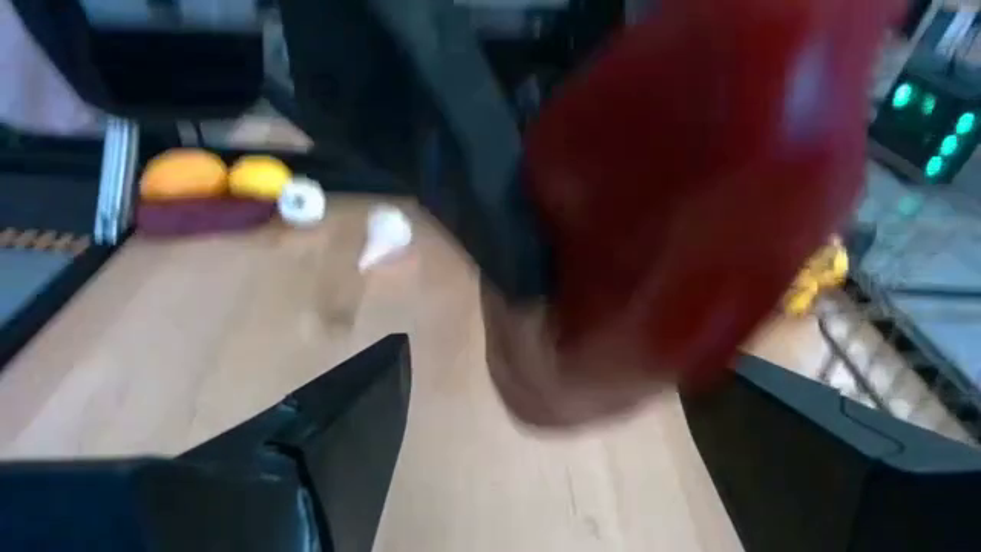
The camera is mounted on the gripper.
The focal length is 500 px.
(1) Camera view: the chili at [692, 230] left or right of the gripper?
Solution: right
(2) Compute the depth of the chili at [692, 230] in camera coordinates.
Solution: about 6.3 centimeters
